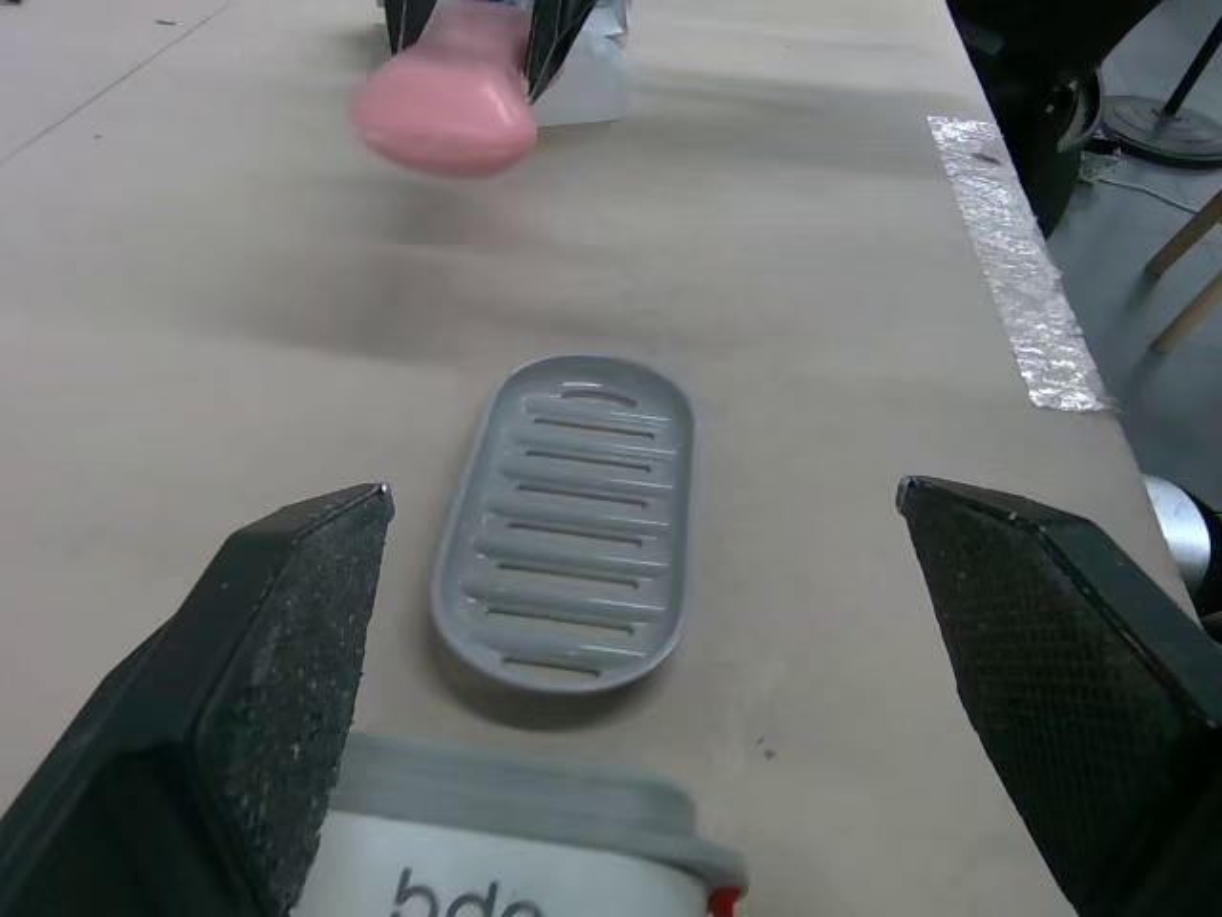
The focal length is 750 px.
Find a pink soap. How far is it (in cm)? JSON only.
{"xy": [443, 109], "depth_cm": 18.0}
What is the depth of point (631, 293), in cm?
24.4
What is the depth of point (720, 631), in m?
0.167
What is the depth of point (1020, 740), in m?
0.076
